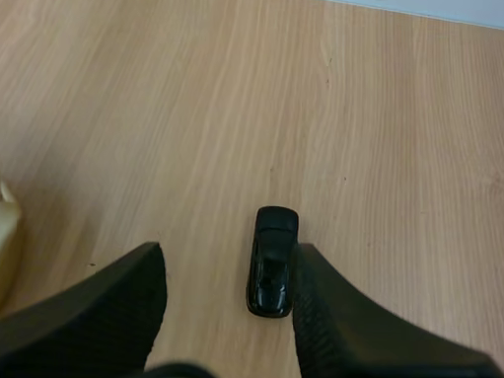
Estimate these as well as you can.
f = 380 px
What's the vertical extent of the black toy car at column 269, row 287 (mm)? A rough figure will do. 22
